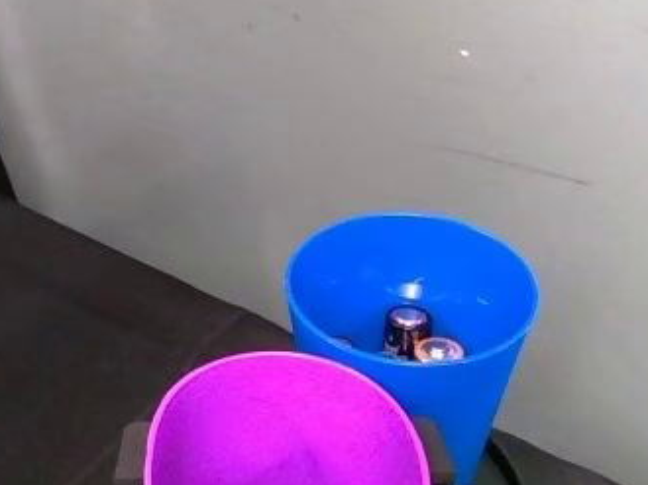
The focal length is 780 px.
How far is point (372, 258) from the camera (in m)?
0.242
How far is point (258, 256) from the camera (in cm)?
90.9
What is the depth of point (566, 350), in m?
0.699
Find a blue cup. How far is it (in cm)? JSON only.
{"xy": [372, 264], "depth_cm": 24.2}
